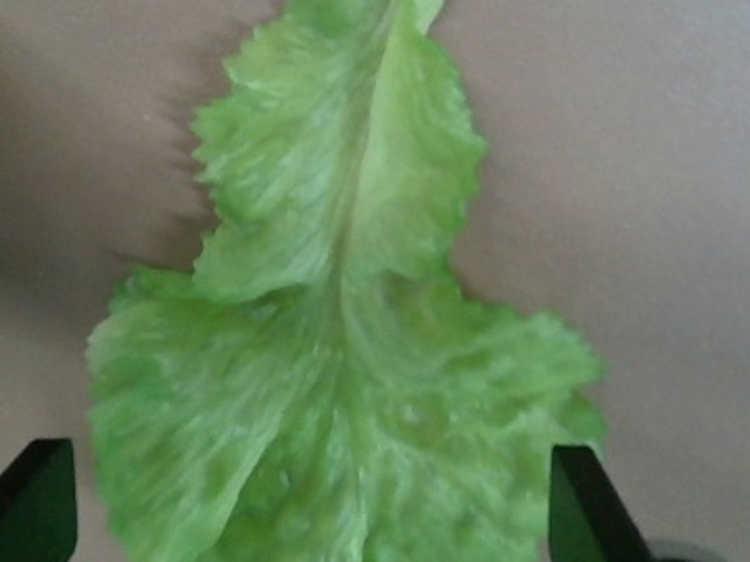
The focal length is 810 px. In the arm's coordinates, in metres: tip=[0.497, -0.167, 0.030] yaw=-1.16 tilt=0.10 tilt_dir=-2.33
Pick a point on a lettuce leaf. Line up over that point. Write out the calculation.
Lettuce leaf: at (337, 356)
Going straight down, the gripper lands at: (320, 408)
Gap right in the picture ≈ 0.003 m
Gap up in the picture ≈ 0.013 m
Picture right, in the arm's axes = (cos(yaw), sin(yaw)) = (cos(-1.16), sin(-1.16)) = (0.399, -0.917)
Picture up, in the arm's axes = (-sin(yaw), cos(yaw)) = (0.917, 0.399)
Move = gap right × picture right + gap up × picture up = 0.003 × (0.399, -0.917) + 0.013 × (0.917, 0.399) = (0.013, 0.002) m
Goal = tip + move = (0.497, -0.167) + (0.013, 0.002) = (0.510, -0.165) m
Distance to move = √(0.013² + 0.002²) = 0.013 m
Lined up before the move (within 0.02 m)? 0.013 < 0.02, so yes
